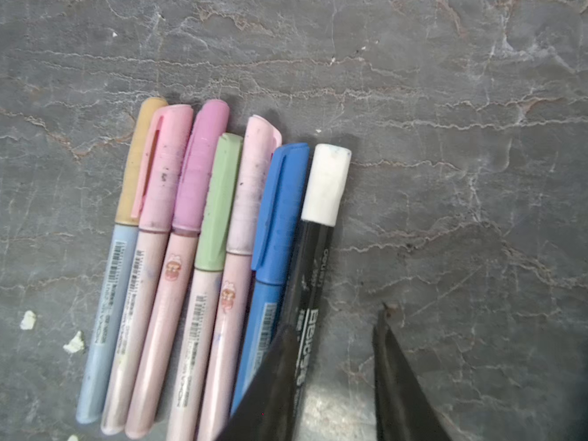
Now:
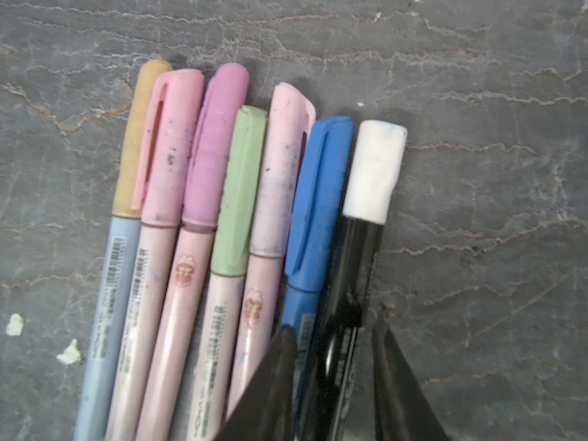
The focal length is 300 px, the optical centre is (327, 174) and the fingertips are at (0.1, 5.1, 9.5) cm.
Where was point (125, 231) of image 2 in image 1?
[125, 236]
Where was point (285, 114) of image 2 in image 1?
[256, 139]
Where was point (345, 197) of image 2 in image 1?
[303, 205]
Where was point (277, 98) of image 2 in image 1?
[250, 127]
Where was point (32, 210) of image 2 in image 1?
[47, 222]
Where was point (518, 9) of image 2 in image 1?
[441, 55]
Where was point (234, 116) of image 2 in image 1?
[216, 141]
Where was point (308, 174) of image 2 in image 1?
[269, 190]
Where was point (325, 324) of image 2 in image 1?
[288, 310]
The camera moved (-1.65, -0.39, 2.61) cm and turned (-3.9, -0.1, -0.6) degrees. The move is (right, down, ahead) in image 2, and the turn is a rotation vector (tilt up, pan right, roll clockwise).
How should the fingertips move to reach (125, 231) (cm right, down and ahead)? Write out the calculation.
Same point in image 1: (125, 236)
Lens distortion: small
Corrected for the turn = (125, 236) rotated by (3.9, 0.1, 0.6) degrees = (128, 213)
Disparity in y = 213 − 231 = -18 px
Pixels from centre = 213 − 174 = 39 px
Depth = (focal length × move down − pixels from centre × move ahead) ÷ disparity = (300 × (-0.39) − 39 × 2.61) ÷ (-18) = (-117 − 101.79) ÷ (-18) = -218.79 ÷ (-18) = 12.2 cm
Right of the camera = (x − centre x) × depth ÷ focal length = (125 − 327) × 12.2 ÷ 300 = -8.2 cm
Down from the camera = (y − centre y) × depth ÷ focal length = (231 − 174) × 12.2 ÷ 300 = 2.3 cm
Offset = (right, down, depth) − fingertips = (-8.2, 2.3, 12.2) − (0.1, 5.1, 9.5) = (-8.3, -2.8, 2.7) cm
Is that point where the fingertips would close? no
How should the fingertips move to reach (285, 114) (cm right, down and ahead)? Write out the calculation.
Same point in image 1: (256, 139)
Lens distortion: small
Corrected for the turn = (256, 139) rotated by (3.9, 0.1, 0.6) degrees = (256, 117)
Disparity in x = 256 − 285 = -29 px
Pixels from centre = 256 − 327 = -71 px
Depth = (focal length × move right − pixels from centre × move ahead) ÷ disparity = (300 × (-1.65) − (-71) × 2.61) ÷ (-29) = (-495 − (-185.31)) ÷ (-29) = -309.69 ÷ (-29) = 10.7 cm
Right of the camera = (x − centre x) × depth ÷ focal length = (285 − 327) × 10.7 ÷ 300 = -1.5 cm
Down from the camera = (y − centre y) × depth ÷ focal length = (114 − 174) × 10.7 ÷ 300 = -2.1 cm
Offset = (right, down, depth) − fingertips = (-1.5, -2.1, 10.7) − (0.1, 5.1, 9.5) = (-1.6, -7.2, 1.2) cm
Is that point where the fingertips would close? no
